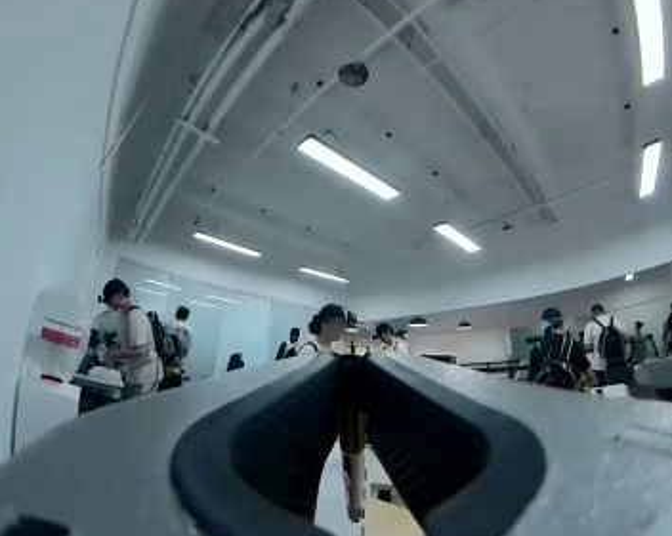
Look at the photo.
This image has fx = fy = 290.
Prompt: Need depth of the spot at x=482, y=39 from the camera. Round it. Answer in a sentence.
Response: Seen from the camera, the spot at x=482, y=39 lies at a depth of 1.7 m.

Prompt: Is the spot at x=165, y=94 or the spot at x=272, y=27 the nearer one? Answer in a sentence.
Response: Of the spot at x=165, y=94 and the spot at x=272, y=27, the one in front from the camera's view is the spot at x=272, y=27.

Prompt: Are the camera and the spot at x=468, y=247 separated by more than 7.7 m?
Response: No

